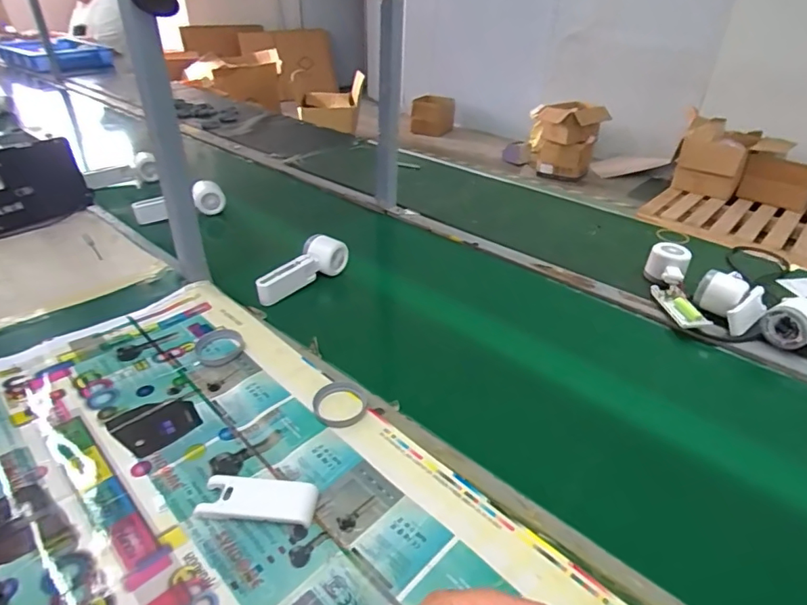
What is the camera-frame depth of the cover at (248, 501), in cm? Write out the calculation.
Opposite edges: (194, 507), (313, 518)
Physical size across the view ~ 10.8 cm
Apparent size = sqrt((313 - 194)**2 + (518 - 507)**2) = 120 px
Focal length ~ 500 px
Distance = focal length * physical size / apparent size = 500 * 10.8 / 120 = 45.0 cm
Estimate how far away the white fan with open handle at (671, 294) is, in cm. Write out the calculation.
Opposite edges: (660, 241), (687, 329)
Physical size across the view ~ 13.9 cm
Apparent size = sqrt((687 - 660)**2 + (329 - 241)**2) = 92 px
Distance = focal length * physical size / apparent size = 500 * 13.9 / 92 = 75.5 cm
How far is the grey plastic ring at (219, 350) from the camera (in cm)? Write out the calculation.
Opposite edges: (194, 348), (245, 348)
Physical size across the view ~ 6.5 cm
Apparent size = 245 - 194 = 51 px
Distance = focal length * physical size / apparent size = 500 * 6.5 / 51 = 63.7 cm
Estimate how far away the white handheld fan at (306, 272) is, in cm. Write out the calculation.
Opposite edges: (256, 289), (347, 247)
Physical size across the view ~ 15.7 cm
Apparent size = sqrt((347 - 256)**2 + (289 - 247)**2) = 100 px
Distance = focal length * physical size / apparent size = 500 * 15.7 / 100 = 78.5 cm
